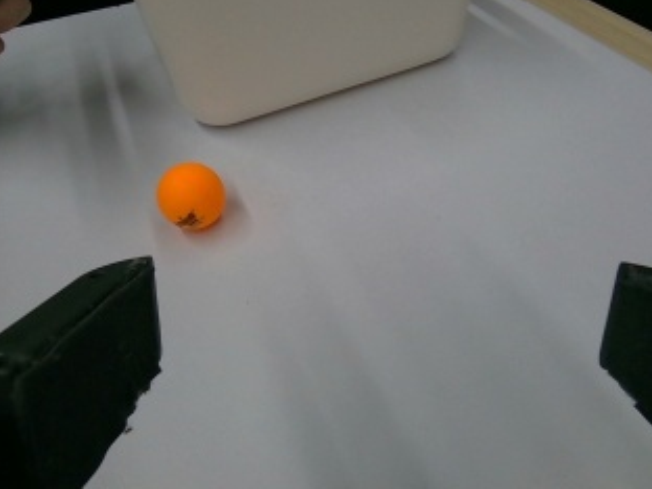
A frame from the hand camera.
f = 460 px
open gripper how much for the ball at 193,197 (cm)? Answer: approximately 3.9 centimeters
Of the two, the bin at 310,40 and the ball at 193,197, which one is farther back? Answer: the bin
